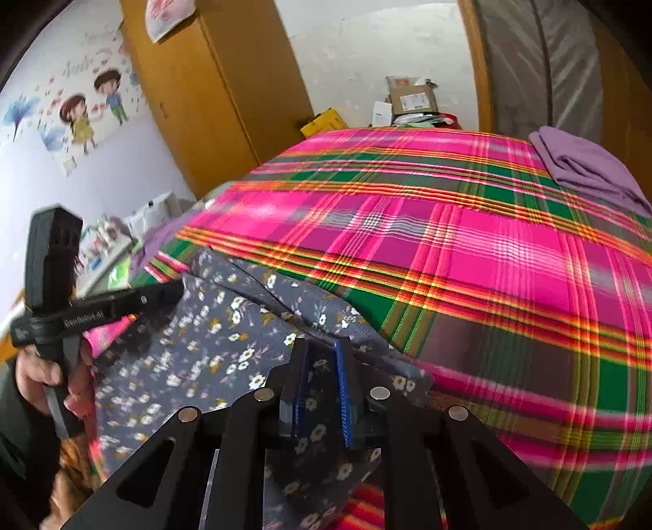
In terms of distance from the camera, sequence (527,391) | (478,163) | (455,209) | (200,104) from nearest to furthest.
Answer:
(527,391), (455,209), (478,163), (200,104)

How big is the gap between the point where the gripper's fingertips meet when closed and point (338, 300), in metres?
0.04

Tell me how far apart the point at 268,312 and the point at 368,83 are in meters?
1.38

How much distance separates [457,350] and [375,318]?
0.193 ft

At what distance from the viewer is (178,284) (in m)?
0.19

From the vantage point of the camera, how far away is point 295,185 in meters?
0.35

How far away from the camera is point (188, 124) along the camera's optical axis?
3.085 ft

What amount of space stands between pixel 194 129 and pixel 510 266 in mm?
1350

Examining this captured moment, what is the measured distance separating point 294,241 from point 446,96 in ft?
3.93

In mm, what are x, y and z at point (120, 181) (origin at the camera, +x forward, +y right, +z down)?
(1095, -1292, -622)

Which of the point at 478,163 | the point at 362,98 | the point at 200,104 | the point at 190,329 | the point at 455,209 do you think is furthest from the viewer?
the point at 362,98

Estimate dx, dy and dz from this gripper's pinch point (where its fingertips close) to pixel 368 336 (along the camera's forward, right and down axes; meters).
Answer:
(0.006, 0.023, -0.005)

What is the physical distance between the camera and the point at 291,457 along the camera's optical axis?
8.4 cm

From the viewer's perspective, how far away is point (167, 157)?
1.32m

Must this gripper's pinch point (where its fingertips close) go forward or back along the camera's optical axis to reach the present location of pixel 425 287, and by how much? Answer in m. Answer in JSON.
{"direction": "forward", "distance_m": 0.041}

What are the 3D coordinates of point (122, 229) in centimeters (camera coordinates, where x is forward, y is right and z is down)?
(110.1, -120.0, -30.1)

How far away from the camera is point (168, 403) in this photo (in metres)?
0.13

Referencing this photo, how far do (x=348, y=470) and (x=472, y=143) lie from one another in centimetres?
46.6

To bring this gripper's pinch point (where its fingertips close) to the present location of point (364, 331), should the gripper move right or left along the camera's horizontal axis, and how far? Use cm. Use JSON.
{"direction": "right", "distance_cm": 2.1}

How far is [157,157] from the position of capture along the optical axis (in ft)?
4.13

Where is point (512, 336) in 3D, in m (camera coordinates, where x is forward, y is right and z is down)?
(0.122, 0.118, 0.036)

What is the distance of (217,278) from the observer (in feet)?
0.59

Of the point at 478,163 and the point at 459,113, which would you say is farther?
the point at 459,113

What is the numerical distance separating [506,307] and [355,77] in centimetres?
139.8

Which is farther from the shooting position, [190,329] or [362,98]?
[362,98]

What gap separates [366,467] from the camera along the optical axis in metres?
0.08

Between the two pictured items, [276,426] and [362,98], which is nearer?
[276,426]
